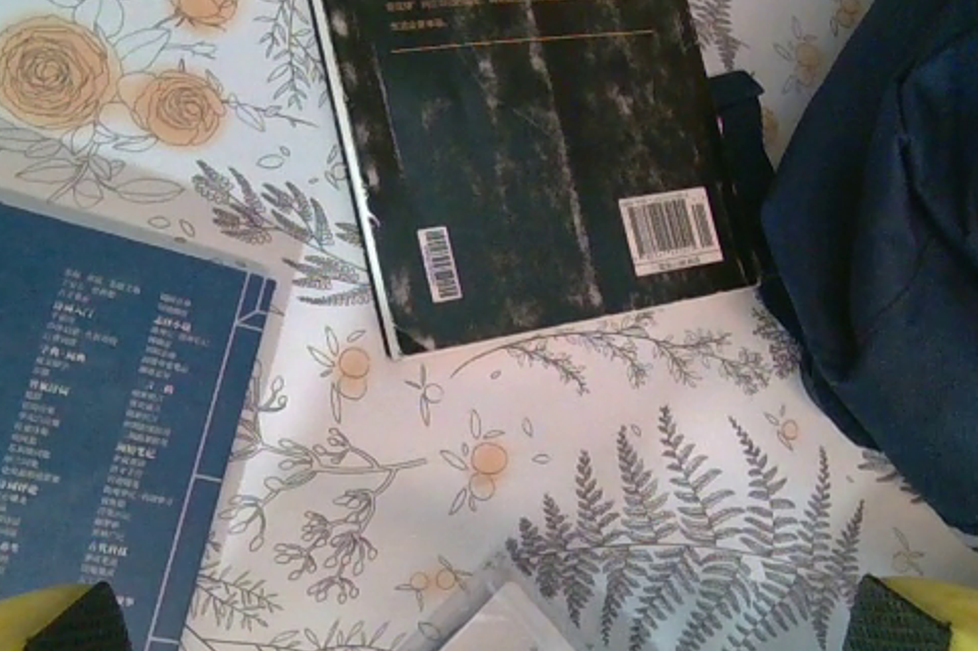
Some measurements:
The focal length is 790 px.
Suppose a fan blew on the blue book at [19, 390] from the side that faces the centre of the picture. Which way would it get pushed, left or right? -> Left
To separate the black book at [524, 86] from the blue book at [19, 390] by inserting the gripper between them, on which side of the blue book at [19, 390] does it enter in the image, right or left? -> Right
